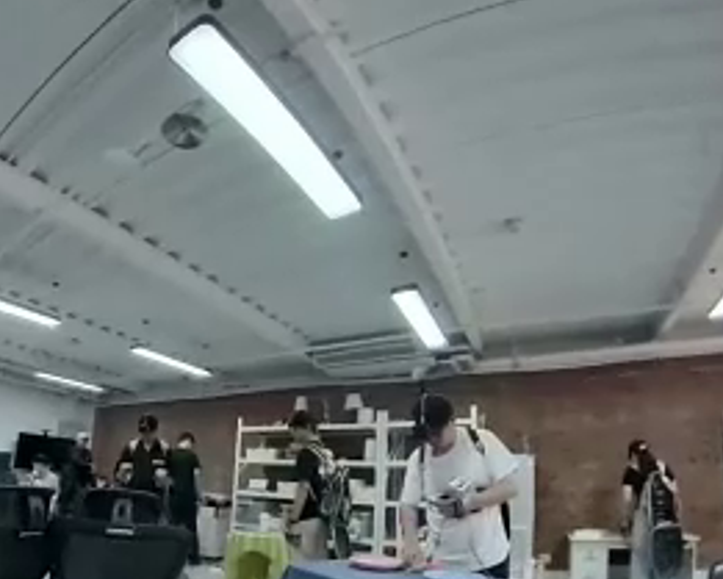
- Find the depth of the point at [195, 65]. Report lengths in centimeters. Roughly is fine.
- 142 cm
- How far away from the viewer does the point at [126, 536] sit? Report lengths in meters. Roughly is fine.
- 1.07 m
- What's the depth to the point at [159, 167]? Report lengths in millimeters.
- 2364 mm
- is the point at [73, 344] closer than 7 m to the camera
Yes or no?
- yes
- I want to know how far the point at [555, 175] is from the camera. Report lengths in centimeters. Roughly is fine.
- 259 cm
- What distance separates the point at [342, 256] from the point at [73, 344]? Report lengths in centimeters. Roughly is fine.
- 372 cm
